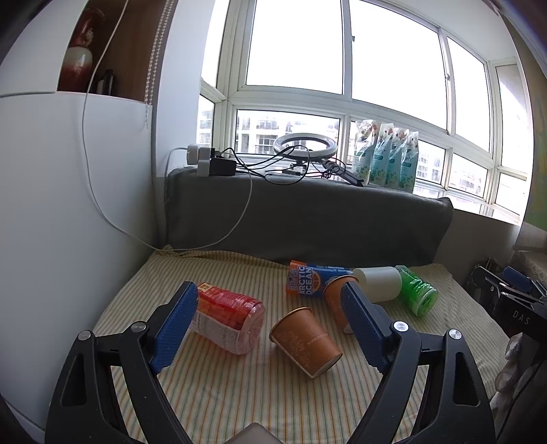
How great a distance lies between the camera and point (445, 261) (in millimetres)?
538

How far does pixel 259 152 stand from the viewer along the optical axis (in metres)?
1.241

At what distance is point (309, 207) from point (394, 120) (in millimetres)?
1115

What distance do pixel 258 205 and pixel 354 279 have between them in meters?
0.268

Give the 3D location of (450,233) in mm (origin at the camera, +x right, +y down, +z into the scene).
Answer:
(590, 21, 499)

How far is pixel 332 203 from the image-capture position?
48.7 cm

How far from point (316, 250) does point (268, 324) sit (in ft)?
0.843

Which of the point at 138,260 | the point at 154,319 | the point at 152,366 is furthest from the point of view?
the point at 138,260

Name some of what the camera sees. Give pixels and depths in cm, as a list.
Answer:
- red bottle (227,315): 24.0 cm
- orange paper cup (305,341): 22.9 cm
- blue Arctic Ocean can (307,281): 36.5 cm

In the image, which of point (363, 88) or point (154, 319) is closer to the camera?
point (154, 319)

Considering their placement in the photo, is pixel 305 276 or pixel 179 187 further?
pixel 179 187

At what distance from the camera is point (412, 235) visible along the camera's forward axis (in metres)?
0.511

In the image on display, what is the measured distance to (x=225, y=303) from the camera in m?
0.254

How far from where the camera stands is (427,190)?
3.932ft

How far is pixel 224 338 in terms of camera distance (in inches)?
9.15

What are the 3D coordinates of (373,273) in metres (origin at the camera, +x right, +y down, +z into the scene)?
(0.194, 0.088, 0.352)

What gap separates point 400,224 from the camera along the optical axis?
502mm

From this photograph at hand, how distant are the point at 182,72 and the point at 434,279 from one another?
965 millimetres
